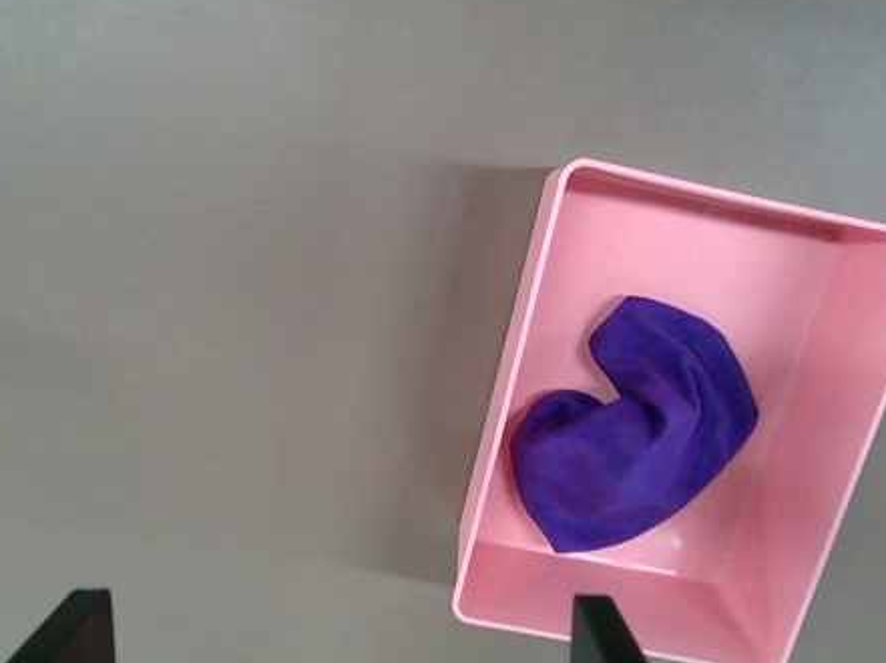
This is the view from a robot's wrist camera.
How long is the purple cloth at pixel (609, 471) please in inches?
7.9
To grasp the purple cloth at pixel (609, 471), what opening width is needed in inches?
4.6
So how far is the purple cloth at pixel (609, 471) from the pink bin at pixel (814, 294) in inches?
8.1
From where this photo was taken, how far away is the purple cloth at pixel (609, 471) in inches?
22.1
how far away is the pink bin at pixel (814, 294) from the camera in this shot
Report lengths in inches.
22.8
